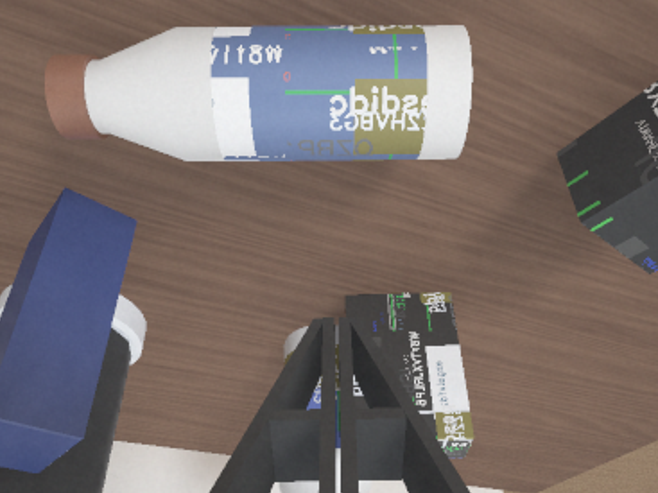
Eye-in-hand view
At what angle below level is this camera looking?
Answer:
40 deg.
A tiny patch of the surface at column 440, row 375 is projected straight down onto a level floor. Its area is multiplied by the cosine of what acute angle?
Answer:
90 deg.
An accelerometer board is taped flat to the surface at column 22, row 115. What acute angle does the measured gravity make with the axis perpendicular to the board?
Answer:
0 deg.
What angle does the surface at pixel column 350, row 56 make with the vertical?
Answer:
23 deg.
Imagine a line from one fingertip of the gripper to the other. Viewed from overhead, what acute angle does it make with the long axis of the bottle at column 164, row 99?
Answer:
0 deg.
